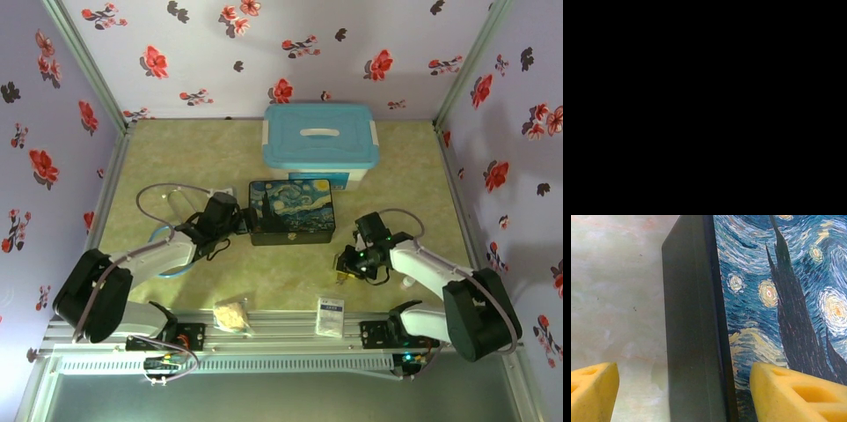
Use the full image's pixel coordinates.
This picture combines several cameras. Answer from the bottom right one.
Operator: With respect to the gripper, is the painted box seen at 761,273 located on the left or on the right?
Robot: right
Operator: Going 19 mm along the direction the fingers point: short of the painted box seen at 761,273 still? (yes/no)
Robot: yes
